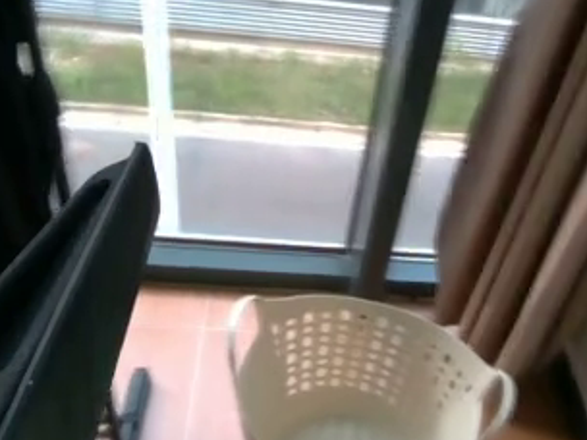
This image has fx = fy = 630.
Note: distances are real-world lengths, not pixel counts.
distance pixel (333, 219) to pixel (323, 388) ... 0.46 metres
distance pixel (234, 437) to pixel (161, 284) ... 0.43 metres
distance pixel (402, 425) to pixel (412, 290) ... 0.41 metres
pixel (402, 425) camera range ... 1.21 metres
pixel (234, 437) depth (from camera) ... 1.26 metres
